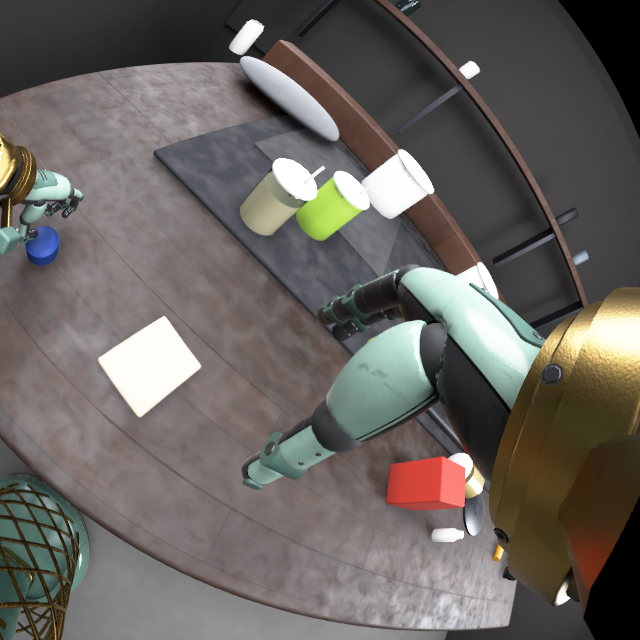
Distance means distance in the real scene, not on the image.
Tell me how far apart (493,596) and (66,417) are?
1.352 metres

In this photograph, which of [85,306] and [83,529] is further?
[83,529]

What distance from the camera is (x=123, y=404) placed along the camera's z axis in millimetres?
326

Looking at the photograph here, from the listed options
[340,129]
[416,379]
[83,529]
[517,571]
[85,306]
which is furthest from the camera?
[340,129]

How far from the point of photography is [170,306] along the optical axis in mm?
423

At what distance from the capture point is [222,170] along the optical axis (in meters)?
0.587

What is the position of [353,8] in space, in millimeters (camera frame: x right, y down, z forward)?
(238, -2211, 1411)

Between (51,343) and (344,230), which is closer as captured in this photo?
(51,343)

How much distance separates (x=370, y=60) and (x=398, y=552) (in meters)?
2.621

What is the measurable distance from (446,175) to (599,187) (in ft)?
4.241

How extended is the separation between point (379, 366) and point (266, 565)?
44.7 centimetres

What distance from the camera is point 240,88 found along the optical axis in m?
0.817

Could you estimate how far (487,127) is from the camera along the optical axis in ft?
5.569

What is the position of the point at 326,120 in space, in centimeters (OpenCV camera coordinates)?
(2.3, -70.0, 93.9)

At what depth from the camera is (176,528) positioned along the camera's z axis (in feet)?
0.986

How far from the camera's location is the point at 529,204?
191.4 centimetres

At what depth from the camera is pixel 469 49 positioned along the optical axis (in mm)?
1371

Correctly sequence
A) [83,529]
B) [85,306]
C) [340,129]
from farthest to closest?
1. [340,129]
2. [83,529]
3. [85,306]

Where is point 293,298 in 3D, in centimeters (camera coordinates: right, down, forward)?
(-5.2, -4.2, 60.7)

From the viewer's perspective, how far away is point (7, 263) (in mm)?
259

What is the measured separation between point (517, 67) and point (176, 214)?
236.4 centimetres

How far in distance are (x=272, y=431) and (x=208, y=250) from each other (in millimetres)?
321

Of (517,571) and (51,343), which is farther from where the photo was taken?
(51,343)
